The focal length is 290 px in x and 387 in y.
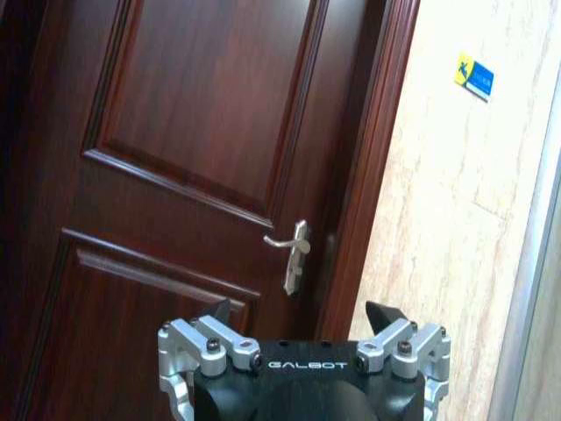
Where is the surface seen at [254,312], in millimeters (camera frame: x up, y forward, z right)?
(-179, 698, -71)

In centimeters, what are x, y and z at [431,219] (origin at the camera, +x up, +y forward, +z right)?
(-1.1, 71.8, 36.9)

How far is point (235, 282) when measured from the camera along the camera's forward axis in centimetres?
68.4

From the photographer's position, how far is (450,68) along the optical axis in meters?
0.731

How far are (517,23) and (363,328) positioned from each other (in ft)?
2.456

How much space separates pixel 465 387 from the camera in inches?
29.63

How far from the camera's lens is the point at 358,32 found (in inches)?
29.58

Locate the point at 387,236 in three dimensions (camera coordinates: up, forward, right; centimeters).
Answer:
(-4.0, 68.6, 24.8)

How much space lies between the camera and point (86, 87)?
59.3cm

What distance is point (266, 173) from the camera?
0.701 meters

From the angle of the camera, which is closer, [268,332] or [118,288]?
[118,288]

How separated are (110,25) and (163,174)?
0.823 ft

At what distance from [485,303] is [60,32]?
1.098 meters

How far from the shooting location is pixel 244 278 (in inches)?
27.15

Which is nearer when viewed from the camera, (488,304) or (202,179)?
(202,179)

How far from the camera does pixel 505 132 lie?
0.780 metres

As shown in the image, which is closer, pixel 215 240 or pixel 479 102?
pixel 215 240

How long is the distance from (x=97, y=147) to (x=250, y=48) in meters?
0.374

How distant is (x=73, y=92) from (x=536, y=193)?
1.165 metres

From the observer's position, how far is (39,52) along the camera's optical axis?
1.866 ft

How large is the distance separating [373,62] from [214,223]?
47.4cm
